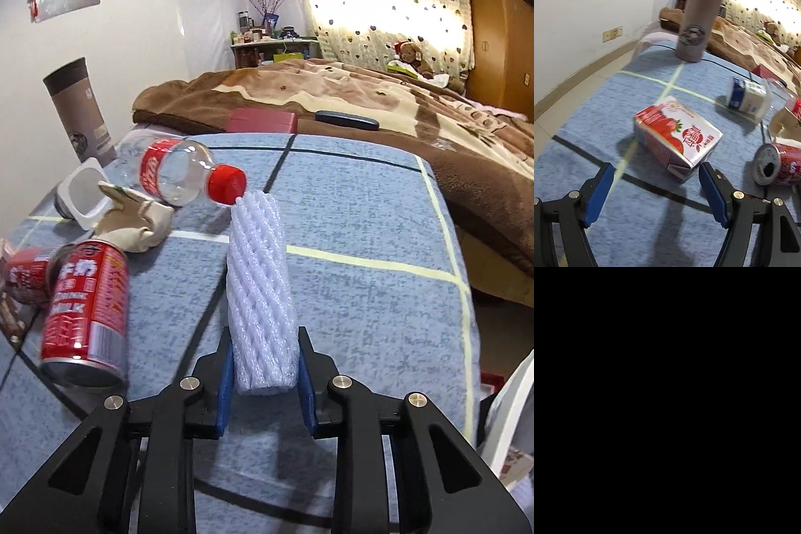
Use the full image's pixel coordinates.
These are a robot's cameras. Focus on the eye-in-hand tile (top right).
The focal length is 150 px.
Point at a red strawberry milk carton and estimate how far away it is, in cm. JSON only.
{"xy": [677, 135], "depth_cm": 12.4}
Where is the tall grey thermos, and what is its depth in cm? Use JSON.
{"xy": [696, 19], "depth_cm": 22.0}
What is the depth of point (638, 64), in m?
0.255
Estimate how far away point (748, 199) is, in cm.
6.4
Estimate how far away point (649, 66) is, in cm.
25.5
